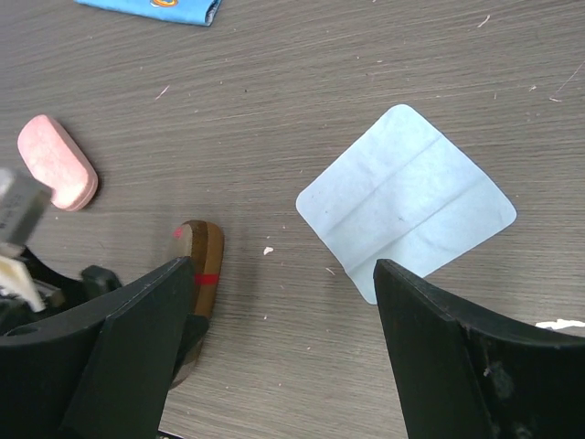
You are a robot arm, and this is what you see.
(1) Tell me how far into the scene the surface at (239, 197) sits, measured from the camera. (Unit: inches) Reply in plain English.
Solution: The distance from the camera to the surface at (239, 197) is 14.5 inches.
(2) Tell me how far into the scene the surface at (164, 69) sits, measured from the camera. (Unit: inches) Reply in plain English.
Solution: The distance from the camera to the surface at (164, 69) is 17.1 inches.
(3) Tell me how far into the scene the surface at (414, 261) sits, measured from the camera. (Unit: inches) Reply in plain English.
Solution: The distance from the camera to the surface at (414, 261) is 11.5 inches.
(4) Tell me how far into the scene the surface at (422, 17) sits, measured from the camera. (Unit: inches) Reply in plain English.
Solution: The distance from the camera to the surface at (422, 17) is 12.6 inches.
